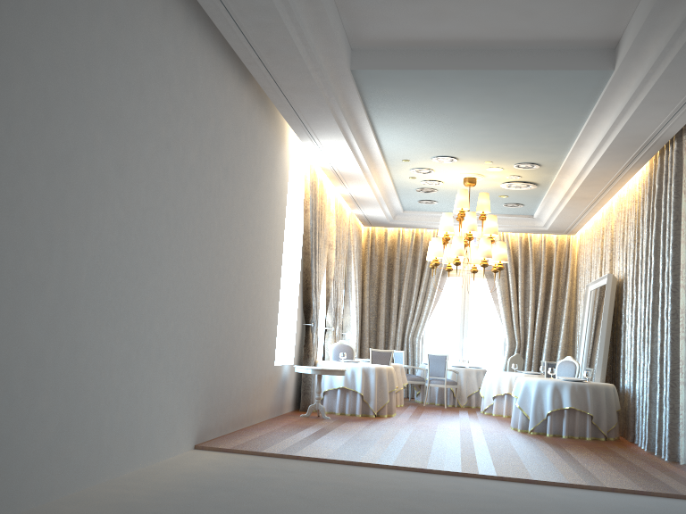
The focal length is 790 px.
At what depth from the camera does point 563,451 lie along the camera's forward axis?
1026 centimetres

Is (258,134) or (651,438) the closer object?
(258,134)

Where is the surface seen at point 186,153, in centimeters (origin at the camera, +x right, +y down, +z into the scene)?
(-149, -98, 744)

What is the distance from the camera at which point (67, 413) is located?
5375 millimetres

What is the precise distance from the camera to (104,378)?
5.92 meters

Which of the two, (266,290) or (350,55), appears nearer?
(350,55)

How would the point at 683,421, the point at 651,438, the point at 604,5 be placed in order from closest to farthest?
the point at 604,5
the point at 683,421
the point at 651,438

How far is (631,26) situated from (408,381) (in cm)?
1072

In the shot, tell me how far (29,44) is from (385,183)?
10900 millimetres

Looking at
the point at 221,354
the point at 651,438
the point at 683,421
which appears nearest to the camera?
the point at 221,354

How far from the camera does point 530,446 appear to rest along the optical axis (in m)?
10.5

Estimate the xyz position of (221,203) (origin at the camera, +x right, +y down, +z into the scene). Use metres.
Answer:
(-1.34, -0.59, 8.60)

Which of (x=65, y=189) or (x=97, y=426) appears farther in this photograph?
(x=97, y=426)

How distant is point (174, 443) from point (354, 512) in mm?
2519

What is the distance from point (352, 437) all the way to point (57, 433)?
519cm

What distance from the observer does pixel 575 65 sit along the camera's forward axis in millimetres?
8844

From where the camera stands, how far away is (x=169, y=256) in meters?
7.14

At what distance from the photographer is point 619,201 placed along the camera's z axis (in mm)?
14009

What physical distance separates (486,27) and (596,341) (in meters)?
7.47

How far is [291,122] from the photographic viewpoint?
10.6 metres

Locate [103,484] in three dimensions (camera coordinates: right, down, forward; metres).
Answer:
(-1.81, 1.72, 5.90)

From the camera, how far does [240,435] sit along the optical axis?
366 inches

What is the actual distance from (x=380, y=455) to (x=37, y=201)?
495 centimetres
